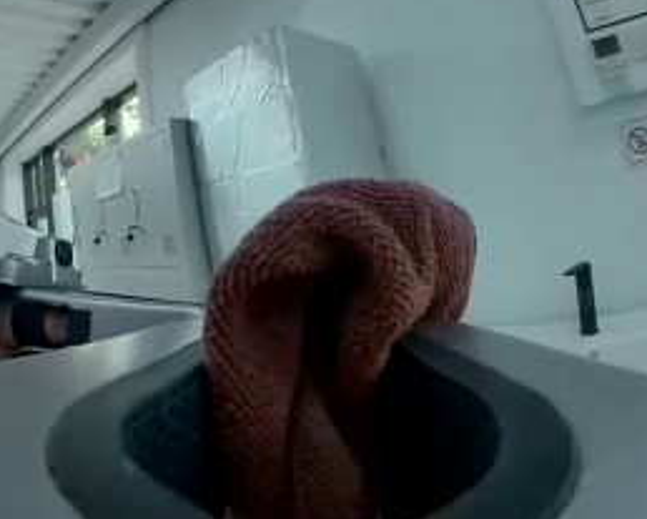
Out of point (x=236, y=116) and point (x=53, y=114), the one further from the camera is point (x=53, y=114).
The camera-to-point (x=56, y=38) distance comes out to one hundred ninety-seven centimetres.
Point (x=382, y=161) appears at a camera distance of one hundred nine centimetres.
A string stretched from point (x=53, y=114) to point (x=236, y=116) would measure two hundred seventy-eight centimetres.
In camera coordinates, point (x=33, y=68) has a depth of two hundred thirty centimetres.
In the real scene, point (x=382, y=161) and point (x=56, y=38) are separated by two hundred fifty centimetres, point to point.
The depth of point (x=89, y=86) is two hundred twenty-three centimetres.
